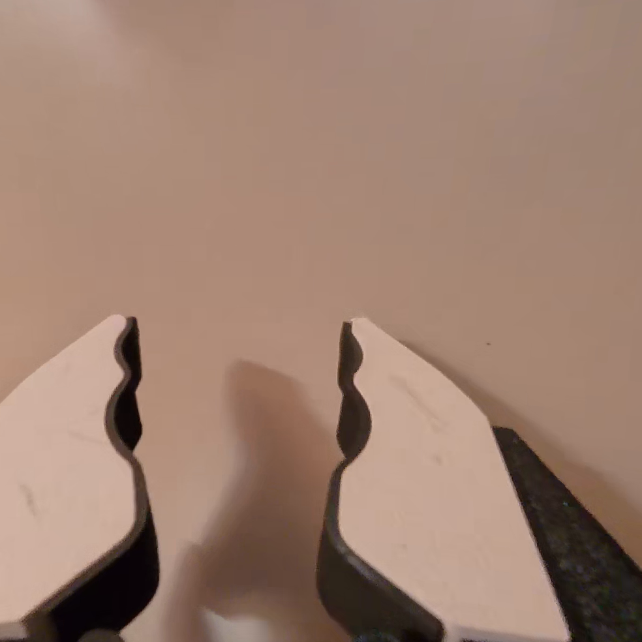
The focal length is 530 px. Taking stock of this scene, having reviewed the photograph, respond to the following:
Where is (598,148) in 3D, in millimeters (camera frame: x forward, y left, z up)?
(164, -74, 46)

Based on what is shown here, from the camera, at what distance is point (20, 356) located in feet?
0.654

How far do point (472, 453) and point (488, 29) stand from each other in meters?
0.159

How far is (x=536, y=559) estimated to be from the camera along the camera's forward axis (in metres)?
0.071

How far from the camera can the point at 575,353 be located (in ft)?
0.465

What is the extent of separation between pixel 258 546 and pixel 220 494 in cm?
1.9

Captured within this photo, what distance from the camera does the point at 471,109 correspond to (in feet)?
0.597

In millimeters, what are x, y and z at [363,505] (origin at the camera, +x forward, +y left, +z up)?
(76, -6, -27)

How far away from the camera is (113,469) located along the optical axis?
7.6 centimetres

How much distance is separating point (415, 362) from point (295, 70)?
0.151 metres

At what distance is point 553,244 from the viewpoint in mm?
156

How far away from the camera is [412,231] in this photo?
0.170 meters

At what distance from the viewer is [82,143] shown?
241mm

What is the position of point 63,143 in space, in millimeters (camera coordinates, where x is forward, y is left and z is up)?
(246, 126, 85)

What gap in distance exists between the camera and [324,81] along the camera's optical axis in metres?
0.207
